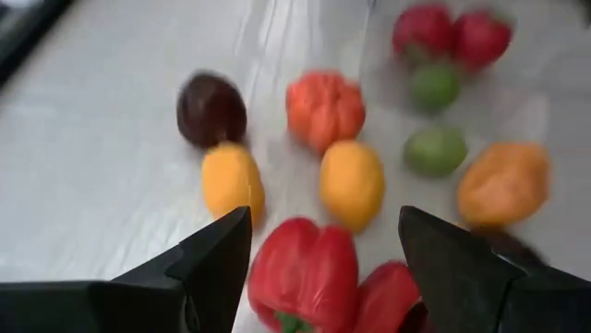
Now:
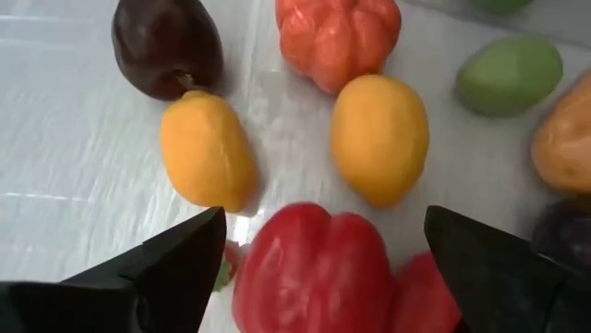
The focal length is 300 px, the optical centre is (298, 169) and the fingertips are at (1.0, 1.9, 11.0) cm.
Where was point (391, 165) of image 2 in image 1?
[359, 199]
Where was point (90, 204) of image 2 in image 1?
[133, 222]
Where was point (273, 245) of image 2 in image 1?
[278, 246]
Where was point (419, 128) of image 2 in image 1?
[378, 175]
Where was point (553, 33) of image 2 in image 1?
[462, 127]
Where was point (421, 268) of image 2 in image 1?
[382, 274]
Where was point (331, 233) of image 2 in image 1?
[320, 239]
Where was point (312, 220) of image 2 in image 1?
[306, 229]
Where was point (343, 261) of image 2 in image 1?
[329, 258]
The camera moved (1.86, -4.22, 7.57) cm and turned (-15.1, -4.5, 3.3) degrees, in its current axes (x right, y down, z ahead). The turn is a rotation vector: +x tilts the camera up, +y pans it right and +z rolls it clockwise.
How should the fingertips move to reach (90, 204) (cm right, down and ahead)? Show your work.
Match in image 1: (133, 222)
Lens distortion: small
Corrected for the turn = (133, 222) rotated by (15.1, 4.5, -3.3) degrees = (166, 150)
Shift in x = 166 - 90 = 76 px
Pixels from centre = 166 - 298 = -132 px
Depth = (focal length · move right - pixels from centre · move ahead) / shift = (300 · 1.86 - (-132) · 7.57) / 76 = (558 - (-999.24)) / 76 = 1557.24 / 76 = 20.5 cm
Right of the camera ≈ -14.4 cm
Down from the camera ≈ 2.5 cm
From the fingertips = (right, down, depth) - fingertips = (-14.4, 2.5, 20.5) - (1.0, 1.9, 11.0) = (-15.4, 0.6, 9.5) cm
Between the fingers? no
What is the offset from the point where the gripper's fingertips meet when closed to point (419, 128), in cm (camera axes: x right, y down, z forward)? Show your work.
Match in image 1: (378, 175)
Lens distortion: small
Corrected for the turn = (378, 175) rotated by (15.1, 4.5, -3.3) degrees = (405, 88)
Shift in y = 88 - 128 = -40 px
Pixels from centre = 88 - 169 = -81 px
Depth = (focal length · move down - pixels from centre · move ahead) / shift = (300 · (-4.22) - (-81) · 7.57) / (-40) = (-1266 - (-613.17)) / (-40) = -652.83 / (-40) = 16.3 cm
Right of the camera = (x - centre x) · depth / focal length = (419 - 298) · 16.3 / 300 = 6.6 cm
Down from the camera = (y - centre y) · depth / focal length = (128 - 169) · 16.3 / 300 = -2.2 cm
From the fingertips = (right, down, depth) - fingertips = (6.6, -2.2, 16.3) - (1.0, 1.9, 11.0) = (5.6, -4.1, 5.3) cm
Between the fingers? no
